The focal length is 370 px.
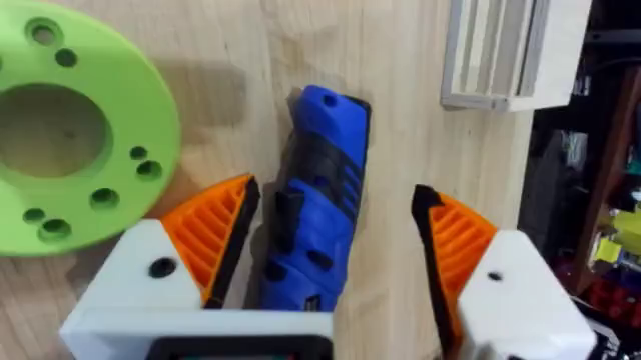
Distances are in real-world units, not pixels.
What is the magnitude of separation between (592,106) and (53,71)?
56.37 inches

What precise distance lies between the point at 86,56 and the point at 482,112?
302 mm

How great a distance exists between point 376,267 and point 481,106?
145mm

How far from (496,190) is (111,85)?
0.362 m

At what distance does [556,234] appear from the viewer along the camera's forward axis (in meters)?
3.139

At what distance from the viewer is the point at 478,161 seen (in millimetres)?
347

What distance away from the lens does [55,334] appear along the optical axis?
16.1 centimetres

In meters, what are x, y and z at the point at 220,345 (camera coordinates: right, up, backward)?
(-0.035, -0.058, -0.123)

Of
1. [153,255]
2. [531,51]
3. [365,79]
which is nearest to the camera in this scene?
[153,255]

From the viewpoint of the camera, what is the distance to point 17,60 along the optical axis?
116 mm

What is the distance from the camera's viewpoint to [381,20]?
22.9 cm

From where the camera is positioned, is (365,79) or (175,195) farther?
(365,79)

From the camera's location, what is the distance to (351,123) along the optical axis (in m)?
0.189

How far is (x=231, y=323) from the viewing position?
121mm

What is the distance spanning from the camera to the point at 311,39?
20.2 centimetres

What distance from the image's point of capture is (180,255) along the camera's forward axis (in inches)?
5.76

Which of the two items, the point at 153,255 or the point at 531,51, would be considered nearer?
the point at 153,255

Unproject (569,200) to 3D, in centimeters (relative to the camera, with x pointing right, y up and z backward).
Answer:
(208.8, -22.2, -312.2)

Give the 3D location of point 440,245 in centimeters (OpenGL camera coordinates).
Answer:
(5.3, -3.3, -16.8)

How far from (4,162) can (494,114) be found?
350 millimetres

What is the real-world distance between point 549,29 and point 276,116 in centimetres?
20.1

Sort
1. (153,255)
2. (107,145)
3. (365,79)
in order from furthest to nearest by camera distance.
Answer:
(365,79)
(153,255)
(107,145)

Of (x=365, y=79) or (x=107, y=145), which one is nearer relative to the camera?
(x=107, y=145)
